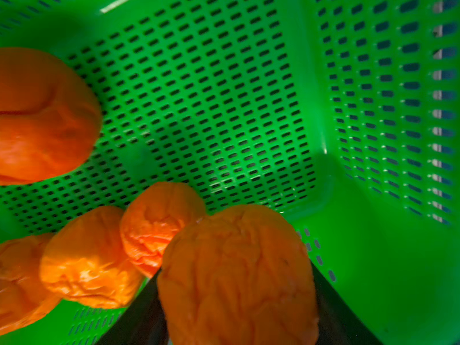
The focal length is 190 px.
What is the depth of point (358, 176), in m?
0.15
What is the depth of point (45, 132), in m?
0.10
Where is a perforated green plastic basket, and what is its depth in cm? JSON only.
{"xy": [325, 110], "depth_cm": 14.8}
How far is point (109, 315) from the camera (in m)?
0.18
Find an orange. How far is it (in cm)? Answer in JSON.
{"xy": [236, 284], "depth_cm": 6.4}
